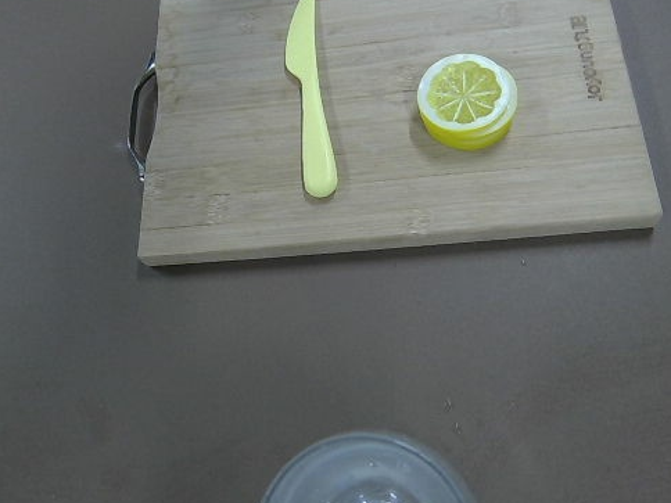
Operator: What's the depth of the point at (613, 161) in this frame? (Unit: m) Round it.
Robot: Seen from the camera, the point at (613, 161) lies at a depth of 0.41 m.
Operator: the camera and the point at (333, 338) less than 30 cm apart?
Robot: no
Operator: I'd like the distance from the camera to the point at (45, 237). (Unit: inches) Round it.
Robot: Looking through the camera, the point at (45, 237) is about 18 in away.
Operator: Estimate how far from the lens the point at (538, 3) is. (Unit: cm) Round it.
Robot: Measured from the camera, the point at (538, 3) is 46 cm away.
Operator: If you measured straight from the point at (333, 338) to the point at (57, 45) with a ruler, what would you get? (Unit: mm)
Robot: A string stretched from the point at (333, 338) to the point at (57, 45) would measure 344 mm.
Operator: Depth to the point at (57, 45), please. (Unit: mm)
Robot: The range from the camera to the point at (57, 45) is 525 mm.
